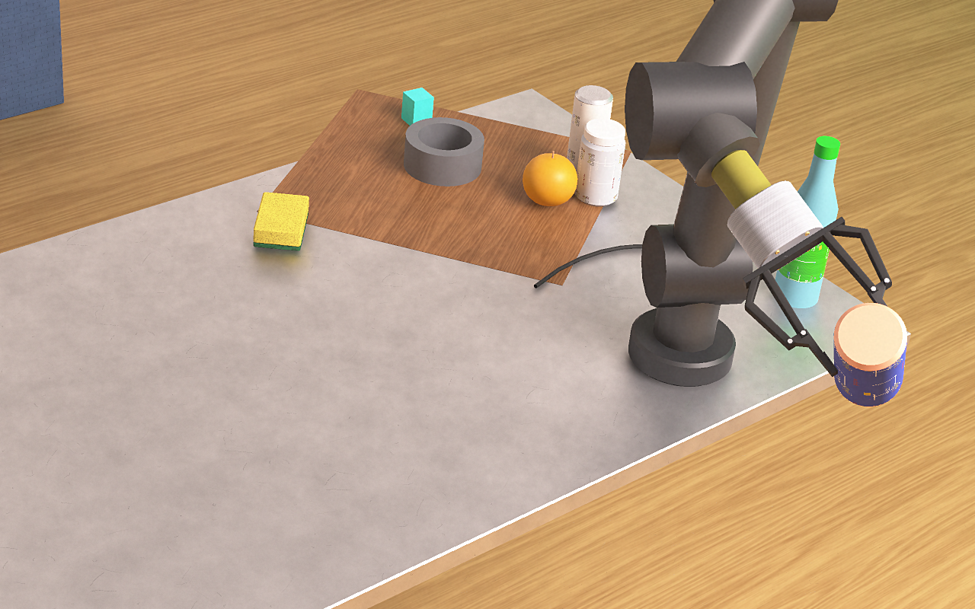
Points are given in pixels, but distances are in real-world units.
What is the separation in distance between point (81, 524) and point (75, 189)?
2.205 meters

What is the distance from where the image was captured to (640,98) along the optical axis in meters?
1.893

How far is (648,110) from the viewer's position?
1.871 metres

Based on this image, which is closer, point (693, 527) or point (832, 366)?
point (832, 366)

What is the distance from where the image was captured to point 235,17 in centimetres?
485.3

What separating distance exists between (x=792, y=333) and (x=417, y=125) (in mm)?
623

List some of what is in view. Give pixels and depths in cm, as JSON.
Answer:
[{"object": "jar", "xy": [600, 162], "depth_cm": 258.4}]

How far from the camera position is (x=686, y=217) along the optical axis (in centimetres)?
219.2

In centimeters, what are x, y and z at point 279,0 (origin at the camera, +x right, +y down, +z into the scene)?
(-54.2, -79.4, 495.9)

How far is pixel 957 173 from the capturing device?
4503mm

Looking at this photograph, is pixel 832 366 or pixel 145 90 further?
pixel 145 90

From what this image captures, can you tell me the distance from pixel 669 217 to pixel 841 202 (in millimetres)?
1813

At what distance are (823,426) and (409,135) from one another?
1325 millimetres

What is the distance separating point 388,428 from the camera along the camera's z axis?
2.185m

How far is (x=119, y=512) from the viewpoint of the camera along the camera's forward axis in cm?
202.6

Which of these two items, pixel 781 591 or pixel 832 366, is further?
pixel 781 591

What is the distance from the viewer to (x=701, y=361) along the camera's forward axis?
2.288 metres

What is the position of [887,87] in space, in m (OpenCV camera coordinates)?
(1.019, -0.555, 4.846)
